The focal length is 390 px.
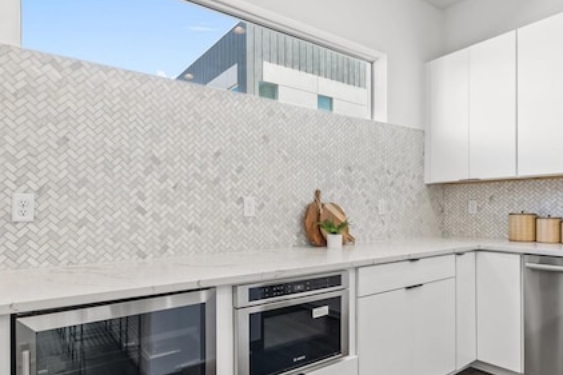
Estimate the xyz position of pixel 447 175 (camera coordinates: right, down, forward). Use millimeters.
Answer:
(1416, -95, 3269)

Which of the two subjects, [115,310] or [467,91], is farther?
[467,91]

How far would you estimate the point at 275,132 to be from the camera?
2.49m

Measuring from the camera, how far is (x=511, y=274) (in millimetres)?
2470

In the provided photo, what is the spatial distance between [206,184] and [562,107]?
239 cm

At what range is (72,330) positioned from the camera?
1.17 meters

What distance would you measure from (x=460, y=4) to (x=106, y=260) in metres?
3.62

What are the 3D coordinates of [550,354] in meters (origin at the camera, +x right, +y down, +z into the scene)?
(1.65, 1.02, 2.25)

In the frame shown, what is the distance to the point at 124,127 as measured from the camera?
1.94 meters

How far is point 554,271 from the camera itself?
2258 mm

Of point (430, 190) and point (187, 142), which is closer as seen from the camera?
point (187, 142)

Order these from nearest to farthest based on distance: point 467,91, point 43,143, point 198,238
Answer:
point 43,143 → point 198,238 → point 467,91

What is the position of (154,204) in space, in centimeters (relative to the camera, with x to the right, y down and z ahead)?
(-64, 9, 199)

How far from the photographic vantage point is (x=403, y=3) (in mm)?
3384

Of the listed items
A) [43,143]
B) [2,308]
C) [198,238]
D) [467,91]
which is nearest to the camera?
[2,308]

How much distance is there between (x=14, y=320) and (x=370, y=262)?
4.89 ft

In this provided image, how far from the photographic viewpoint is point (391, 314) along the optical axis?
209cm

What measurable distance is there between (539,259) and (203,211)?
2062 mm

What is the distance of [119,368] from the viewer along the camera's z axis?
1247 millimetres

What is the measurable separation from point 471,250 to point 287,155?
4.74 feet

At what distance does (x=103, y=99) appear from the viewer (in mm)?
1904

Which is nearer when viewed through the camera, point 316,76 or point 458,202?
point 316,76

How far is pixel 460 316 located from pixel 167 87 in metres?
2.34
